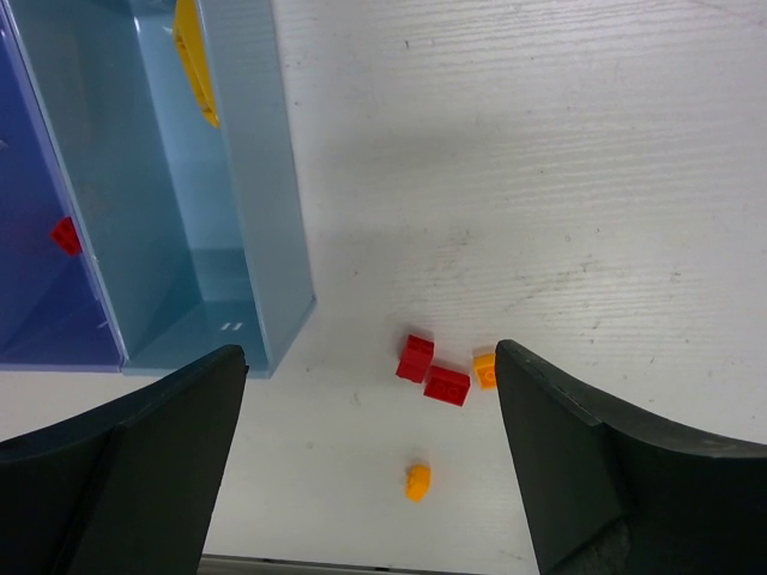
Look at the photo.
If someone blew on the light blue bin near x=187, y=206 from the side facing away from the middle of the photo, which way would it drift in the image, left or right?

Right.

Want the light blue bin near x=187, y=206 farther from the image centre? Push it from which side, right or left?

Right.

